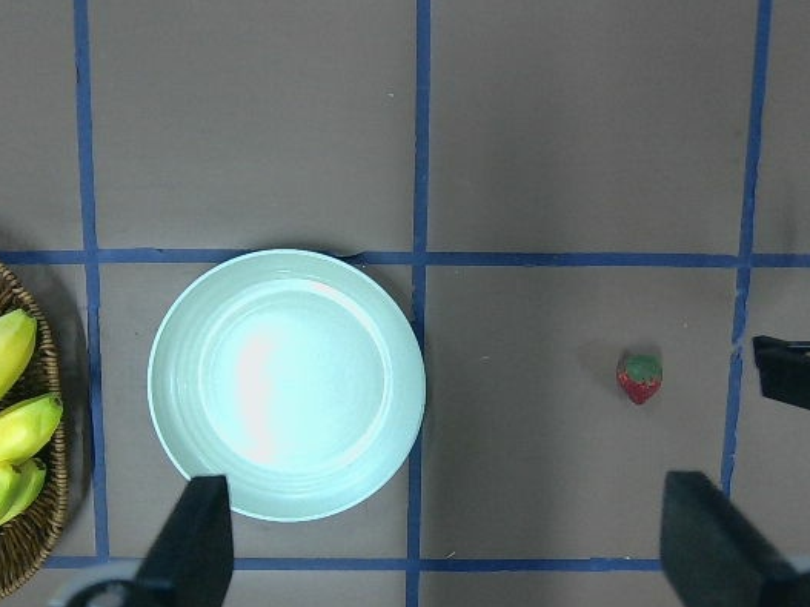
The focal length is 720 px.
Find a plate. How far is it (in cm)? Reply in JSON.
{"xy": [285, 381], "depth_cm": 52.7}
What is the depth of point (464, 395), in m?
0.536
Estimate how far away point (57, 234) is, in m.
0.517
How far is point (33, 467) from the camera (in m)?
0.489
